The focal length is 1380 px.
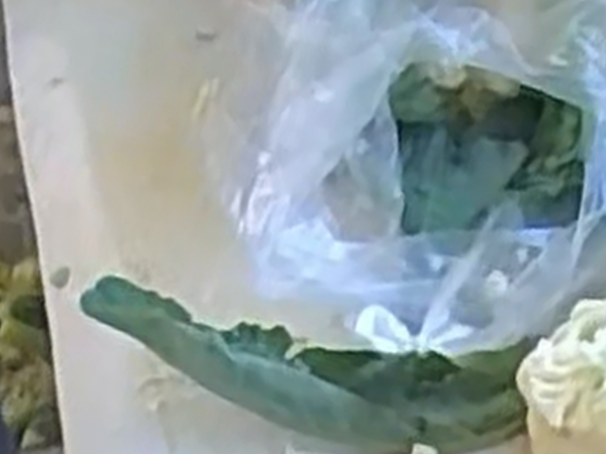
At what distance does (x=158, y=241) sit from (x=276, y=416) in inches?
7.16

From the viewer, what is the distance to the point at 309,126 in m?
0.512

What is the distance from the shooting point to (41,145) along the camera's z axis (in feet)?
2.553

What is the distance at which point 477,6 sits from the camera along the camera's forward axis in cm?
50.9

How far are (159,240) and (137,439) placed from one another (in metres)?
0.158

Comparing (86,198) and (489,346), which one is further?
(86,198)

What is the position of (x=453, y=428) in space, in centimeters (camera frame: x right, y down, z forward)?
(5.6, 7.6, 51.6)

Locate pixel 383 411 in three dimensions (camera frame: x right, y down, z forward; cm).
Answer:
(3.0, 6.9, 51.6)

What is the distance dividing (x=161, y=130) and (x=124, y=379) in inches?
8.75

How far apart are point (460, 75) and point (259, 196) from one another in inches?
6.57

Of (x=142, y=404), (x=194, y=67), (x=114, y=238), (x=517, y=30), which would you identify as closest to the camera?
(x=517, y=30)

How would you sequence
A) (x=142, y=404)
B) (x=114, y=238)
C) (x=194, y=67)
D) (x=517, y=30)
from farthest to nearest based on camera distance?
(x=194, y=67), (x=114, y=238), (x=142, y=404), (x=517, y=30)

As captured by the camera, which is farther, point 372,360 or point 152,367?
point 152,367

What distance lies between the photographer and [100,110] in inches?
31.29

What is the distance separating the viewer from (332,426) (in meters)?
0.519

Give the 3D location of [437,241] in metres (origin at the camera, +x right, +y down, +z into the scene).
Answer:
(0.053, 0.006, 0.545)

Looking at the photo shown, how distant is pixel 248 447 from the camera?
1.720ft

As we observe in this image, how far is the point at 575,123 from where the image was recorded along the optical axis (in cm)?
62.9

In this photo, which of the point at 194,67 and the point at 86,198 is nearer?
the point at 86,198

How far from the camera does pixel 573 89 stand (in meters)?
0.490

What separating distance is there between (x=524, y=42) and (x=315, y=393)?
15.1 centimetres

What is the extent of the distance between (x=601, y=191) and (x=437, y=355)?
0.091 m

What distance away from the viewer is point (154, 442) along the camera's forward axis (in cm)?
53.9
